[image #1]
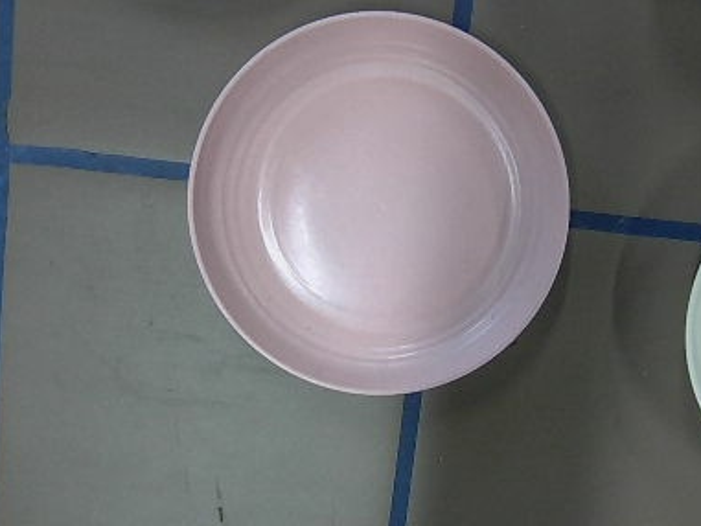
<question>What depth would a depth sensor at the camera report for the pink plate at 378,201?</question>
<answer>47.5 cm</answer>
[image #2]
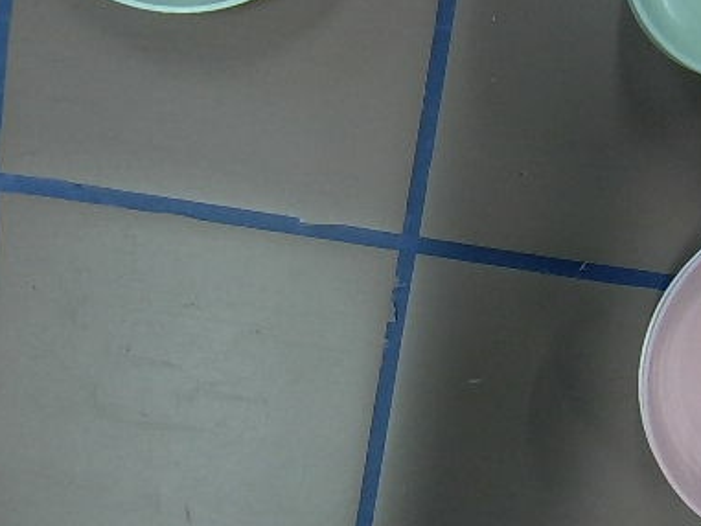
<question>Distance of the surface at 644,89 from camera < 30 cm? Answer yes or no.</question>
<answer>no</answer>
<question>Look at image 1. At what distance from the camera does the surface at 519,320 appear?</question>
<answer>45.8 cm</answer>
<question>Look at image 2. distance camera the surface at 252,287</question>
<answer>50.0 cm</answer>
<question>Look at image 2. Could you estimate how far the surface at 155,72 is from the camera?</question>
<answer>49.3 cm</answer>
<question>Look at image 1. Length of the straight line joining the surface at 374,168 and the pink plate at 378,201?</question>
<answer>1.8 cm</answer>
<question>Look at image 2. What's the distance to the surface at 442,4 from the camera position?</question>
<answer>47.9 cm</answer>
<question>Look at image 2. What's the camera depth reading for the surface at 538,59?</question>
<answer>47.9 cm</answer>
